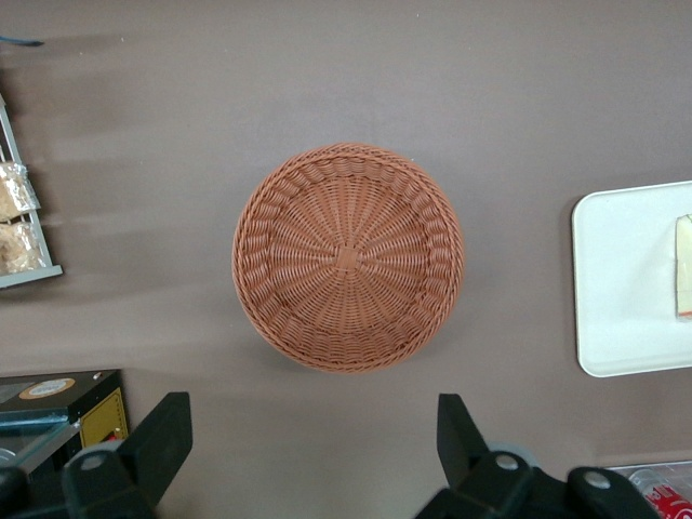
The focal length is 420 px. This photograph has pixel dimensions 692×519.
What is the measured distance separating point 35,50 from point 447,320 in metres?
0.659

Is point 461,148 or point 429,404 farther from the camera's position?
point 429,404

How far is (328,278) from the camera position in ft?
1.897

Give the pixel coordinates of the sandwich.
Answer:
(683,265)

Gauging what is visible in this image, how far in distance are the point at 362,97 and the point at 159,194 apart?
12.02 inches

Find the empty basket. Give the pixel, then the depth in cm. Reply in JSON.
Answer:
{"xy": [348, 257], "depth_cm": 57.4}

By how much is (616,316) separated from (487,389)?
0.212 meters

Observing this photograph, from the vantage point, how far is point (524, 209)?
576mm

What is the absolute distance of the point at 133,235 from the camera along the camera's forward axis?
0.581 m

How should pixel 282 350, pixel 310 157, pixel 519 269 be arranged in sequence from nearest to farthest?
pixel 310 157
pixel 282 350
pixel 519 269

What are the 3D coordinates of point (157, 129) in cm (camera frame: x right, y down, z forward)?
(-25.8, -18.3, 56.1)

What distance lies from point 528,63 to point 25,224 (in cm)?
68.8

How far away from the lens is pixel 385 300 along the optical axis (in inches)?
22.91

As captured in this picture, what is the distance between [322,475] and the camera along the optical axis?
0.634m

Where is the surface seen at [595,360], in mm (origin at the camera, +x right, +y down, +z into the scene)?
(357, 138, 604)

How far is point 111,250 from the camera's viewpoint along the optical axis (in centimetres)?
58.4

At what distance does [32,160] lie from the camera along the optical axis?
566 mm

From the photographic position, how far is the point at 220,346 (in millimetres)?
605
